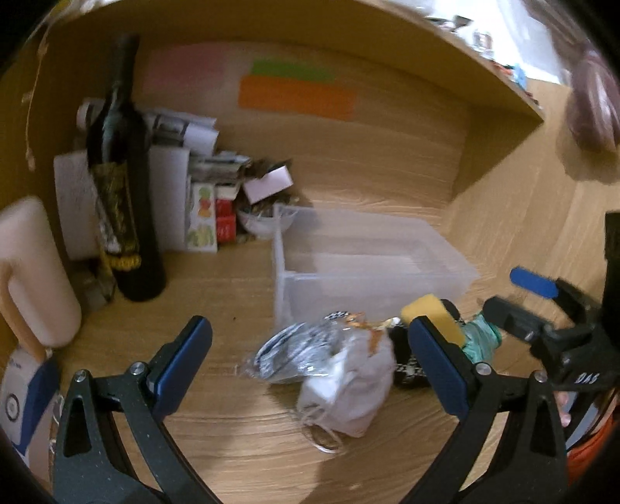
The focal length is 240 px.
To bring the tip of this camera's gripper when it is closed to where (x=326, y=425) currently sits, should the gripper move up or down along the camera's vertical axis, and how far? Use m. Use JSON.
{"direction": "down", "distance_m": 0.084}

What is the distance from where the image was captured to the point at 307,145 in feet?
1.268

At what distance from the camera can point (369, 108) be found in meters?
0.361

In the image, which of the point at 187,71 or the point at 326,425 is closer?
the point at 326,425

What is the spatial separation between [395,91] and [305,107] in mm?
178

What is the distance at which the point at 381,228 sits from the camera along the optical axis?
36.1 centimetres

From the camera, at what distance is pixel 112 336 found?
0.184 meters

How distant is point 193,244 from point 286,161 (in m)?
0.198

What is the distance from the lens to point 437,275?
0.229m

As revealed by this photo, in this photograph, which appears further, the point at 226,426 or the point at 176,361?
the point at 226,426

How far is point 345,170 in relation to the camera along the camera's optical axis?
16.86 inches

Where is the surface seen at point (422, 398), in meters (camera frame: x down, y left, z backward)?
(0.149, -0.116, -0.192)

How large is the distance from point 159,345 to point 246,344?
9.5 cm

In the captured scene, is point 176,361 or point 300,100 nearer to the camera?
point 176,361

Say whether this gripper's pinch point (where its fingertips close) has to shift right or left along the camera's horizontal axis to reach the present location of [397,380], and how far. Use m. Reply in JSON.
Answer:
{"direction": "right", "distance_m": 0.086}

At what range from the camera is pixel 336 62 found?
309 mm

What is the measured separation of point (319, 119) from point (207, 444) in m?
0.457

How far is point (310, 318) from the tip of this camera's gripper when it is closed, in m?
0.111

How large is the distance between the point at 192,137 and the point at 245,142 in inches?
5.33

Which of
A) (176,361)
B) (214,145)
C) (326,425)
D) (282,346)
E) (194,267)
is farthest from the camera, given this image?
(194,267)

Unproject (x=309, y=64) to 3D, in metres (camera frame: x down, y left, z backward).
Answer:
(-0.317, 0.000, -0.305)

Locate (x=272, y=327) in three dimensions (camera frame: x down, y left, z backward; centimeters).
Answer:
(8.2, 4.1, -25.5)

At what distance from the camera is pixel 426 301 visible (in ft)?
0.662

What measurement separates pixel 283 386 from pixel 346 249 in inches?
9.48

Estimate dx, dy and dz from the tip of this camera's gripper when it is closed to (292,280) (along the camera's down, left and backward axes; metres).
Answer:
(-0.011, 0.014, -0.073)

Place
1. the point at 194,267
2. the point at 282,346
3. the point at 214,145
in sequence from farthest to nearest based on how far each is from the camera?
the point at 194,267 > the point at 214,145 > the point at 282,346

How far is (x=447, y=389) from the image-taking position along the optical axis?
64mm
